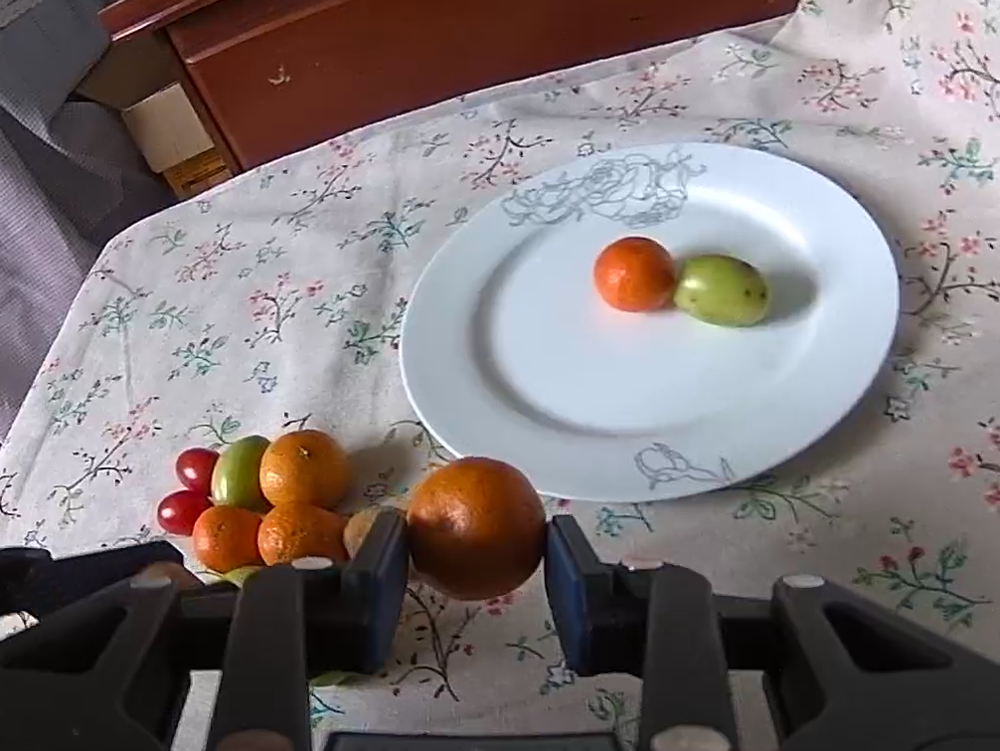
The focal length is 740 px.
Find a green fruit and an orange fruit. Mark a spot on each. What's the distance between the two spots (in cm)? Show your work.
Green fruit: at (721, 292), depth ~ 26.0 cm
Orange fruit: at (478, 525), depth ~ 13.6 cm
Gap in the image plane ~ 10.5 cm
Depth gap = 26.0 - 13.6 = 12.4 cm
Straight-line distance = sqrt(gap in the image plane**2 + depth gap**2) = sqrt(10.5**2 + 12.4**2) = 16.2 cm
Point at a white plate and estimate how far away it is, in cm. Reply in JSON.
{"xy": [522, 368], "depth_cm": 29.5}
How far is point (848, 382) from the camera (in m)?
0.227
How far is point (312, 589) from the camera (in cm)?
9.8
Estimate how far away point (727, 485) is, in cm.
23.2
